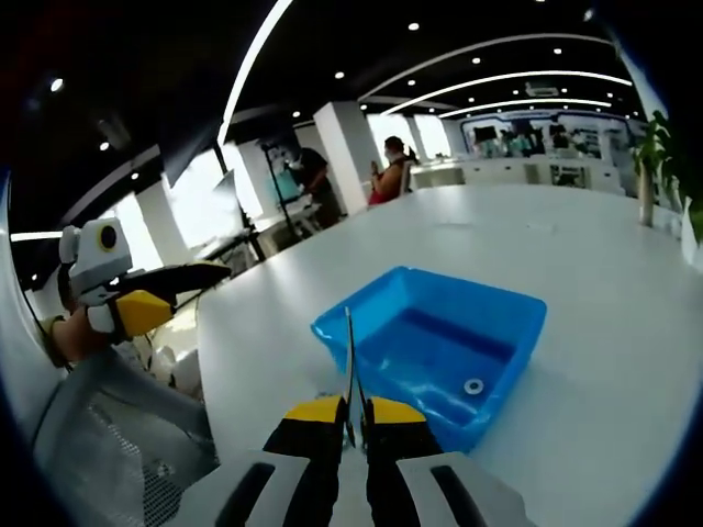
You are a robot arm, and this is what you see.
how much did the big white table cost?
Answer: i can't tell what the table cost from a photo.
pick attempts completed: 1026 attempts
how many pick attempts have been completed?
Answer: 1026 attempts have been completed.
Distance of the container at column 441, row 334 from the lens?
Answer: About 21.2 centimetres from the camera.
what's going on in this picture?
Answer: a gripper with yellow-marked fingers is pointed at a blue bin holding a small ring-shaped object on a white table, with people and desks in the background of a bright office-like room.
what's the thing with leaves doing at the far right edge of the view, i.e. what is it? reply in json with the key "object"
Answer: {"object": "plant"}
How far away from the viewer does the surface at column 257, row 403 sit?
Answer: 20.2 centimetres, roughly.
